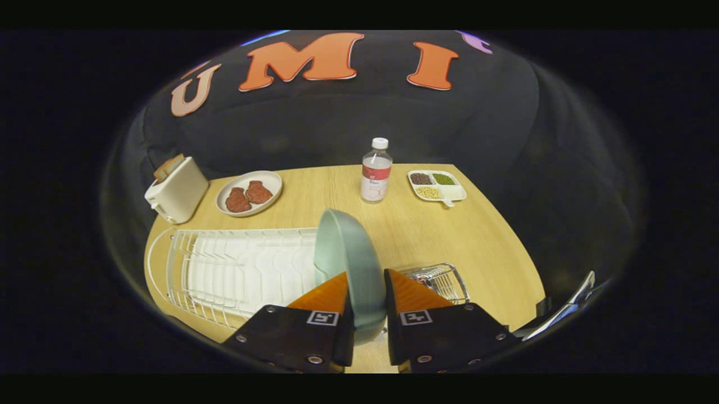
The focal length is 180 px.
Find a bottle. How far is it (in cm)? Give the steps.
Pixel: (376, 171)
Edges: (362, 168), (390, 171)
Size in the image = √((390 - 362)² + (171 - 168)²) = 28 px
Actual size ≈ 6.1 cm
Distance from the camera = focal length · actual size / size in the image = 180 · 6.1 / 28 = 39.2 cm
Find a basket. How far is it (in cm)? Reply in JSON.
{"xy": [441, 280], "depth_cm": 28.7}
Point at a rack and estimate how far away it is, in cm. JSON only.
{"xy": [236, 269], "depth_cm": 28.0}
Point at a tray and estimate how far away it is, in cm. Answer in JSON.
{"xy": [438, 186], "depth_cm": 50.3}
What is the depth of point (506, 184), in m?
0.694
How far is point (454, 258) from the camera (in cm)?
34.9
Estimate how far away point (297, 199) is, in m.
0.453
